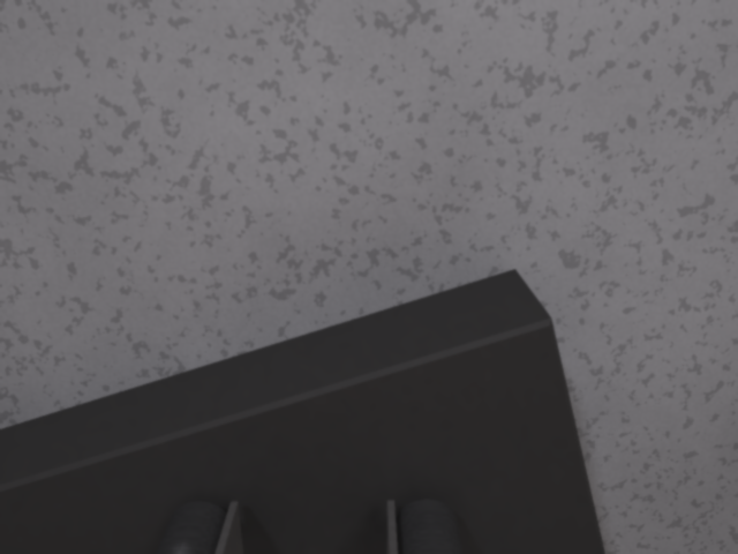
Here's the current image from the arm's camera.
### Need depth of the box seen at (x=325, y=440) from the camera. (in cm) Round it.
10 centimeters

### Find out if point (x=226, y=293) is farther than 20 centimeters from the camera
nope

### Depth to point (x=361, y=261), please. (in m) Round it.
0.11 meters

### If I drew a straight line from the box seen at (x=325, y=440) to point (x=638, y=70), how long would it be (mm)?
83 millimeters

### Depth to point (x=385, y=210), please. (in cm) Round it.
11 centimeters

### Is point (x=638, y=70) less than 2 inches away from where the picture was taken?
nope

